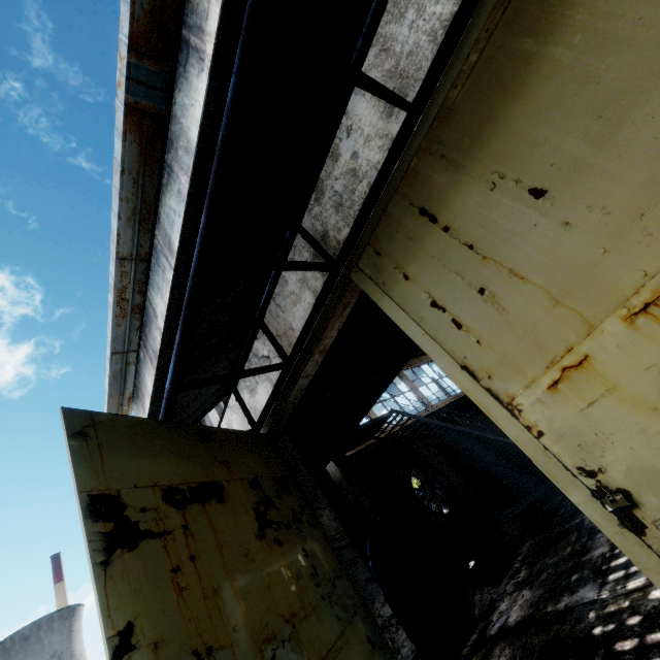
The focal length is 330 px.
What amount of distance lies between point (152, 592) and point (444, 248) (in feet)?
9.86

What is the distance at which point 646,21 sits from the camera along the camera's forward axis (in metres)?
1.66

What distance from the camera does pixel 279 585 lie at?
2873 millimetres

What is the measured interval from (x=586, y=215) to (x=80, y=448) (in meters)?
3.55

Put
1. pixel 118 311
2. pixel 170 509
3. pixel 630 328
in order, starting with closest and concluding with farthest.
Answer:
pixel 630 328, pixel 170 509, pixel 118 311

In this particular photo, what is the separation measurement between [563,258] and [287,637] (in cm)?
335

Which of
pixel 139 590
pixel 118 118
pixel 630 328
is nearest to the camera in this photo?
pixel 630 328

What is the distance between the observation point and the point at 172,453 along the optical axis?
296 cm

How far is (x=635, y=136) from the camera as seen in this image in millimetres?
1730

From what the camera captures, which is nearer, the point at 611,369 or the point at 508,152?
the point at 611,369

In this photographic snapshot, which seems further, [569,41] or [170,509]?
[170,509]

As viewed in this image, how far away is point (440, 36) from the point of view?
8.01ft

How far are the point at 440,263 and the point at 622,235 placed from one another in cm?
107

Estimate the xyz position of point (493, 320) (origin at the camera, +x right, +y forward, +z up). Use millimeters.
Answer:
(1160, 2342, 70)

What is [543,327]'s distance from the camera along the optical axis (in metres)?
2.12

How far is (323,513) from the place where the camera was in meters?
4.32

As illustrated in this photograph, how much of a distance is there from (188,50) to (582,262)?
671 cm

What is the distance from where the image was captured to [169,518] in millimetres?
2453

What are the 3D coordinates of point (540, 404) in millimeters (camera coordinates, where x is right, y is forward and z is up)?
(1392, 2178, -493)

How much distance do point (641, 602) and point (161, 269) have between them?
9230 millimetres

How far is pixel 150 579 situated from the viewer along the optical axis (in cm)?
203

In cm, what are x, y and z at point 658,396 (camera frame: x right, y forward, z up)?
(176, 177, -36)
